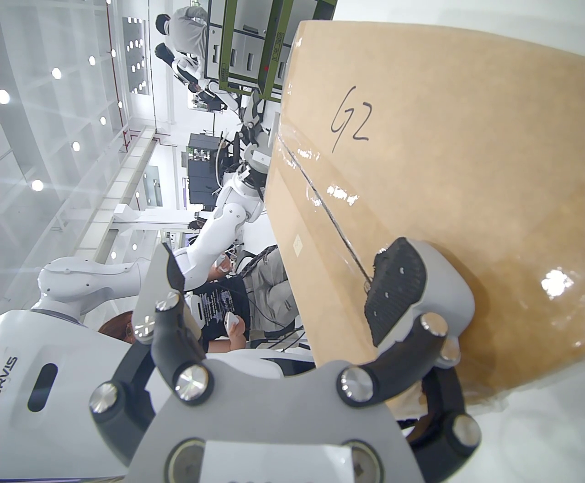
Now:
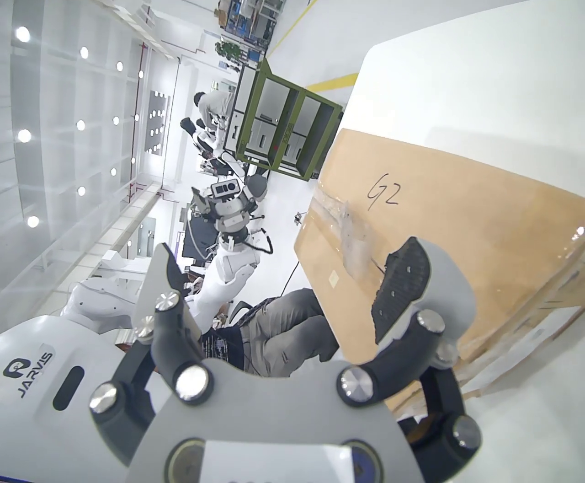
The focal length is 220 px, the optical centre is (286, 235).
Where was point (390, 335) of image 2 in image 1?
on the gripper
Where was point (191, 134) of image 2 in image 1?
[170, 64]
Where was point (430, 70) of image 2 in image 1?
out of view
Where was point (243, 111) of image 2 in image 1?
[220, 24]
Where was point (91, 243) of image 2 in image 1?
[99, 198]
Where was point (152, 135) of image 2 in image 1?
[134, 71]
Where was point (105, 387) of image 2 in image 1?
on the gripper
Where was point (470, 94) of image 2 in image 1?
out of view
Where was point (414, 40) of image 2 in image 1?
out of view
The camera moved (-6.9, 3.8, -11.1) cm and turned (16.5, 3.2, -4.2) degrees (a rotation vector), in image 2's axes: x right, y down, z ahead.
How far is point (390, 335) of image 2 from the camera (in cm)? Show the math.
Match in image 1: it moves with the camera, so can't triangulate
Depth ≈ 7.7 cm
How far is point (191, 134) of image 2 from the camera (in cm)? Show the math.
Match in image 1: (170, 64)
Lens distortion: too large to triangulate
Depth ≈ 339.6 cm
